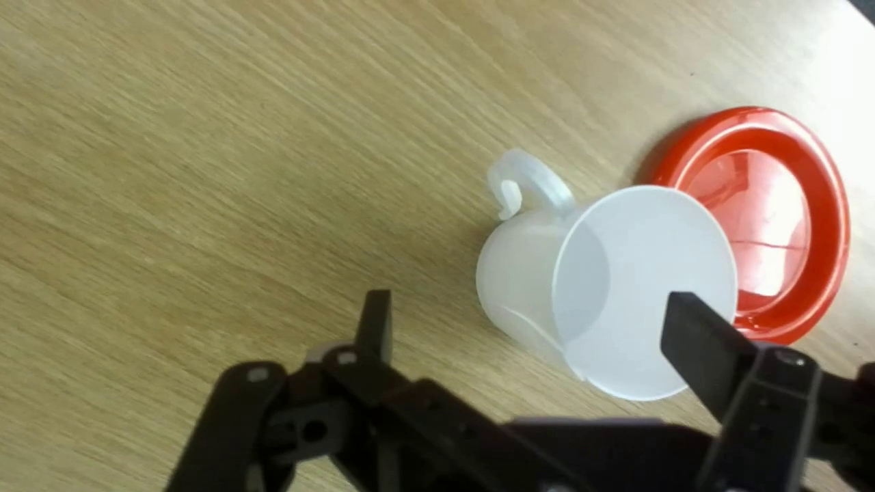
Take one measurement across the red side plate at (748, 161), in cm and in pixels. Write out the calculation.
True size: about 12.7 cm
Edges: (709, 117), (825, 312)
Size in pixels = sqrt((825 - 709)^2 + (312 - 117)^2) = 227 px
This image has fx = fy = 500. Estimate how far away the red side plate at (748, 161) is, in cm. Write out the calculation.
Distance from the camera = focal length * true size / size in pixels = 500 * 12.7 / 227 = 28.0 cm
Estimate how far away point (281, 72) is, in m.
0.213
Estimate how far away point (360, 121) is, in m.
0.223
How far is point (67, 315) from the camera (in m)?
0.194
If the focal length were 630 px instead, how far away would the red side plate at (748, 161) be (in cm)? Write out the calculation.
Distance from the camera = focal length * true size / size in pixels = 630 * 12.7 / 227 = 35.2 cm
